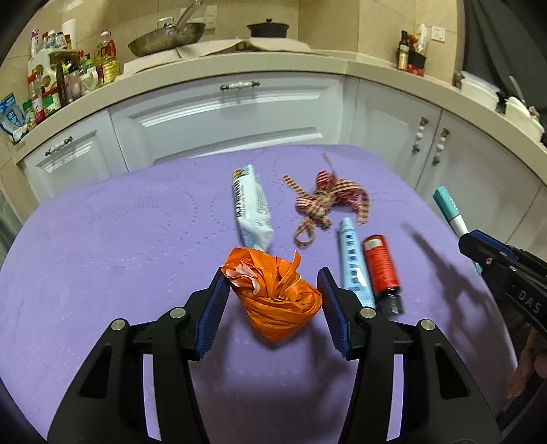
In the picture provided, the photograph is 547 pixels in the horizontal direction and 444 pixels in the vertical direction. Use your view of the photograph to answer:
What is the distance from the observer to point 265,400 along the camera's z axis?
9.9cm

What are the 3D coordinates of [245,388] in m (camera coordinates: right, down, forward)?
(-0.019, 0.109, 0.105)

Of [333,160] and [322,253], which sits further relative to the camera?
[333,160]

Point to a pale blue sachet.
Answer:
[354,260]

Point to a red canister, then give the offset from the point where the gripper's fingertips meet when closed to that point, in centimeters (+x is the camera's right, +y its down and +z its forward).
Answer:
(381, 266), offset (8.4, 0.1, 1.9)

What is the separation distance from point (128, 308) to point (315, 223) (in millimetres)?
197

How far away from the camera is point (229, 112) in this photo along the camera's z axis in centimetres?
57.6

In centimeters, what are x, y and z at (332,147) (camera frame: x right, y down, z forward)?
(10.1, -13.1, 34.9)

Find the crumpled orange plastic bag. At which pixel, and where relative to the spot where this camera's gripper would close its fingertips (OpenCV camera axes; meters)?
(274, 304), offset (0.000, 0.007, -0.031)

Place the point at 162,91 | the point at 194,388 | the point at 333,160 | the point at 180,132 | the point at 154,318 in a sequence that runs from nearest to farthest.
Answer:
the point at 194,388 → the point at 154,318 → the point at 333,160 → the point at 162,91 → the point at 180,132

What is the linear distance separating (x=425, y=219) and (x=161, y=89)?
25.76 inches

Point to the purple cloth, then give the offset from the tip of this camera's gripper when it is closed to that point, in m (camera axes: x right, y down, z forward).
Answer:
(103,256), offset (-0.192, 0.005, 0.045)

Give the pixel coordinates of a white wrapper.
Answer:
[251, 205]

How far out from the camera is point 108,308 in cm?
13.5

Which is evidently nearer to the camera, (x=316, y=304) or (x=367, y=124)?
(x=316, y=304)

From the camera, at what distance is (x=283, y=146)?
1.132ft

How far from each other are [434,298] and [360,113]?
2.364 ft

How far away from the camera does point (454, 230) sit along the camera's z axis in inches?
5.42

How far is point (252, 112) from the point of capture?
1.989ft

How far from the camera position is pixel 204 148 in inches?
24.43

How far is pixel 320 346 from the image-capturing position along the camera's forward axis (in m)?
0.127

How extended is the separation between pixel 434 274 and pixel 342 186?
0.438ft

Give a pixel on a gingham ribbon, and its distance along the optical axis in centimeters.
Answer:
(325, 202), 21.2 centimeters
